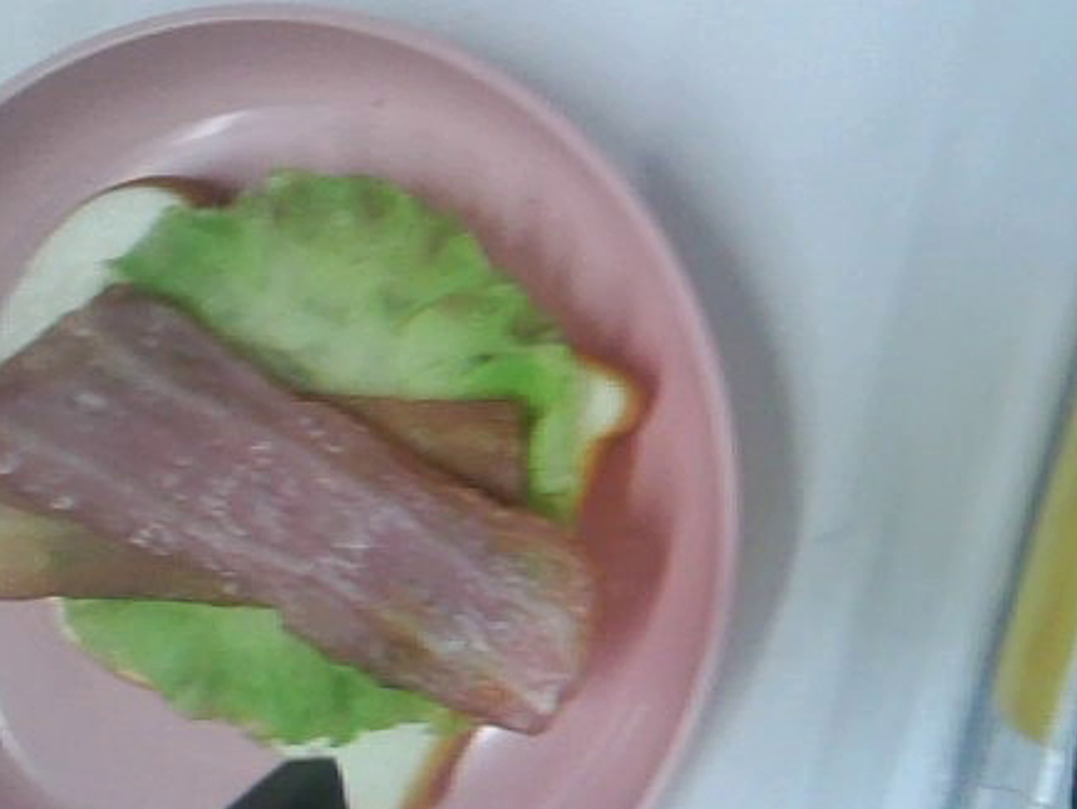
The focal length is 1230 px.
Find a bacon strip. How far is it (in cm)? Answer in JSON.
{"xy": [124, 427], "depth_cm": 25.1}
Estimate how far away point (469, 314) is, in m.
0.25
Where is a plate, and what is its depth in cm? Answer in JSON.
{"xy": [52, 775], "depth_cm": 28.6}
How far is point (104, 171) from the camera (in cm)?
26.9
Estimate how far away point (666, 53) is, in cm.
26.7
